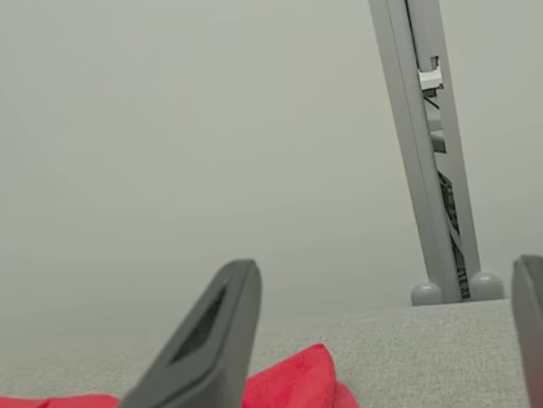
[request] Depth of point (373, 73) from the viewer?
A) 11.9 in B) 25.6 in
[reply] B)
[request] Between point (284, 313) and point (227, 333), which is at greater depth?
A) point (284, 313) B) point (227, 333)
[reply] A)
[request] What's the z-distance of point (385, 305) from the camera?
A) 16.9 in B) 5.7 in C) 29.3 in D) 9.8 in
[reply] C)
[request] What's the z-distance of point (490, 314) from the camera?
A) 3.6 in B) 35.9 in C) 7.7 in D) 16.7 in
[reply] D)
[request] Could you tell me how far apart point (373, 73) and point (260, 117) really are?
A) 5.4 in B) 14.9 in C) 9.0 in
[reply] A)
